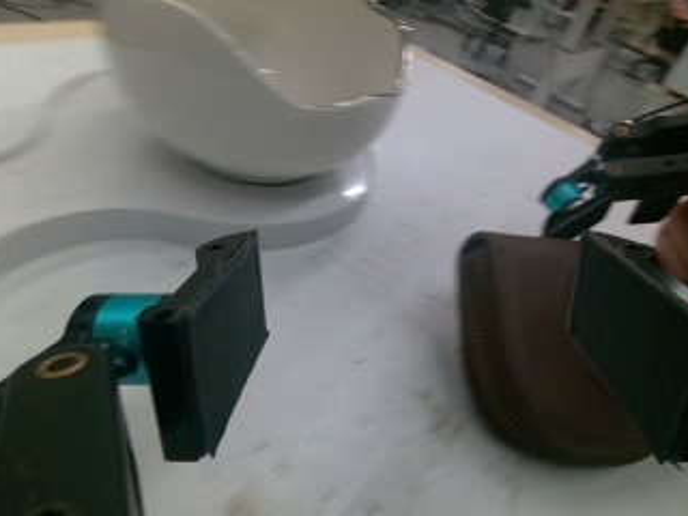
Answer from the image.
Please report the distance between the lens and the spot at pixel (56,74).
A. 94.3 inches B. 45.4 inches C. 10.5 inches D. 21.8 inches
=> C.
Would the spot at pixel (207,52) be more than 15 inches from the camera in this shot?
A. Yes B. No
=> B.
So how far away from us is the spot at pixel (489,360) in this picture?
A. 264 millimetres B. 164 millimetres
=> B.
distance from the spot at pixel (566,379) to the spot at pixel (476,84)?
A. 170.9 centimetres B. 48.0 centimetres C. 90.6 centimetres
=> B.
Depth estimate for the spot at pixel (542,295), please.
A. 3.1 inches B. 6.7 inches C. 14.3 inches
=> B.
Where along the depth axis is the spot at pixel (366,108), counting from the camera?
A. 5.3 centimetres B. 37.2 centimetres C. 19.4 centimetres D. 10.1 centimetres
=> C.
